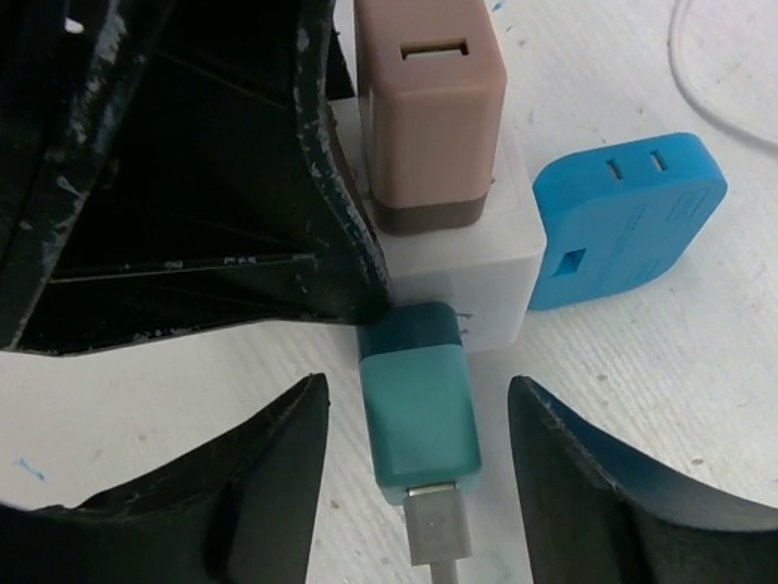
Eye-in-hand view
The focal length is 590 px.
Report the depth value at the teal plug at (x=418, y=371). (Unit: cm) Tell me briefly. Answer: Estimated at 14.0 centimeters.
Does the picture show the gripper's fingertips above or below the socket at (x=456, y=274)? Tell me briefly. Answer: The gripper's fingertips appear below the socket at (x=456, y=274) in the picture.
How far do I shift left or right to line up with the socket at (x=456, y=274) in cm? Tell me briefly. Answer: Just about 0.9 centimeters to the right.
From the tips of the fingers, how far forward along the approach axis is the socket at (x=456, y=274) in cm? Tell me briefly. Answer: Roughly 1.6 centimeters ahead of the tips.
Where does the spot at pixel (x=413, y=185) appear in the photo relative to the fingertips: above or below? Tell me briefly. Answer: In the photo, the spot at pixel (x=413, y=185) is above the fingertips.
